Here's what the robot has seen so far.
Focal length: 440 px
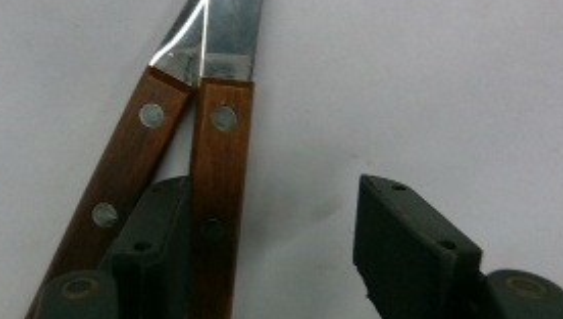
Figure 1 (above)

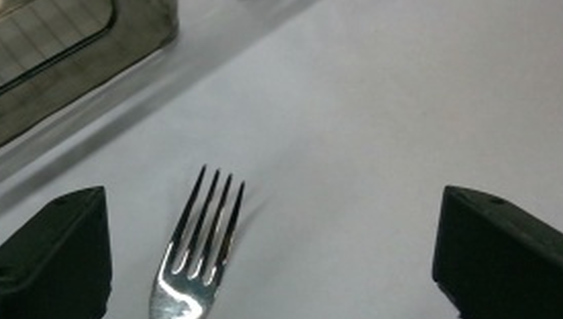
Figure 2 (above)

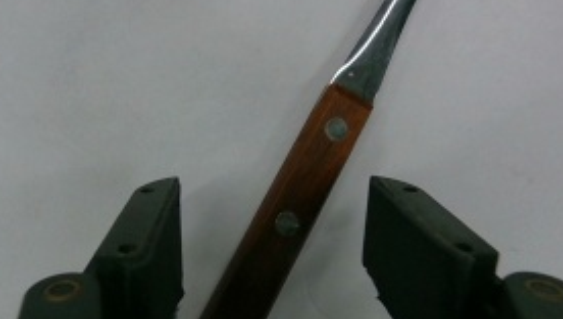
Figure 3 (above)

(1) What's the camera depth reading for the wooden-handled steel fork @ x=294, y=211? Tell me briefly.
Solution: Roughly 11.4 cm.
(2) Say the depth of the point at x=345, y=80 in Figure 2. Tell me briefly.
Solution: 21.6 cm.
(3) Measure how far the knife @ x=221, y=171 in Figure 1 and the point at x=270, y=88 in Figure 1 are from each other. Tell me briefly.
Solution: They're about 3.3 cm apart.
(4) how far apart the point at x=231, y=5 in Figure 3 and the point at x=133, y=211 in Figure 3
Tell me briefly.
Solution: Roughly 6.6 cm.
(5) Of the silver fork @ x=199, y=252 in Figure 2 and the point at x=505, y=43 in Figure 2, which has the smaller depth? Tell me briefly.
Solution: It looks like the silver fork @ x=199, y=252 in Figure 2 is nearer.
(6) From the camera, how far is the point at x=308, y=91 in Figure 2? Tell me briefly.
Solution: It's 21.1 cm away.
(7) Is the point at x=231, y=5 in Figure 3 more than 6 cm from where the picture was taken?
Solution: Yes
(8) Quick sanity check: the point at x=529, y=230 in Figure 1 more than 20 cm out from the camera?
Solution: No
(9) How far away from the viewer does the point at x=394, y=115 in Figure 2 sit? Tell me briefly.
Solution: Estimated at 21.2 cm.
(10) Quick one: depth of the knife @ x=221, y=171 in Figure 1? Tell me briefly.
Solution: It's about 9.4 cm away.
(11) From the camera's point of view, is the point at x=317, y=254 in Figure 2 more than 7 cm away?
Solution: Yes
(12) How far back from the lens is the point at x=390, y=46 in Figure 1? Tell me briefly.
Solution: 12.3 cm or so.
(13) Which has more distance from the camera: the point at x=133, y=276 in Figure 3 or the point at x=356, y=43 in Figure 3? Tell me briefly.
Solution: The point at x=356, y=43 in Figure 3 is more distant.
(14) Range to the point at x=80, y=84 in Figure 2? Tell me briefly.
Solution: Depth: 18.0 cm.
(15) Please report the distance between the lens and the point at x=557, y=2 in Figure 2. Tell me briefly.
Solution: 25.9 cm from the camera.
